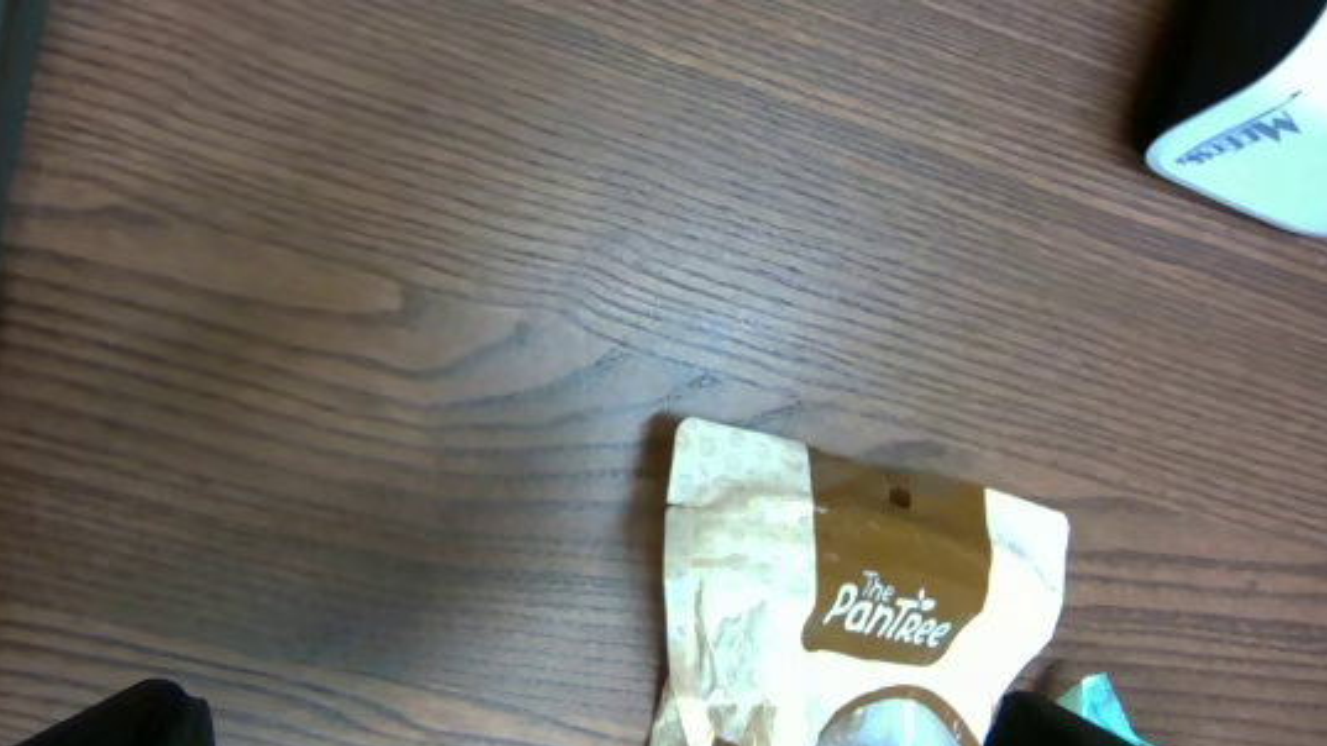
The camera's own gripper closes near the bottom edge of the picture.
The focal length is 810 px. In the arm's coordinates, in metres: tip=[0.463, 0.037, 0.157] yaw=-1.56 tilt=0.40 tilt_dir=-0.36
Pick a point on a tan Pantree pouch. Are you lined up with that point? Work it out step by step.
Tan Pantree pouch: pixel (866, 581)
Where the gripper would land: (505, 508)
Gap right in the picture ~ 0.103 m
Gap up in the picture ~ -0.017 m
Picture right, in the arm's axes = (cos(yaw), sin(yaw)) = (cos(-1.56), sin(-1.56)) = (0.011, -1.000)
Picture up, in the arm's axes = (-sin(yaw), cos(yaw)) = (1.000, 0.011)
Move = gap right * picture right + gap up * picture up = 0.103 * (0.011, -1.000) + (-0.017) * (1.000, 0.011) = (-0.016, -0.103) m
Goal = tip + move = (0.463, 0.037) + (-0.016, -0.103) = (0.447, -0.066) m
Length of the move = sqrt((-0.016)**2 + (-0.103)**2) = 0.104 m
Lined up (within 0.02 m)? 0.104 >= 0.02, so no
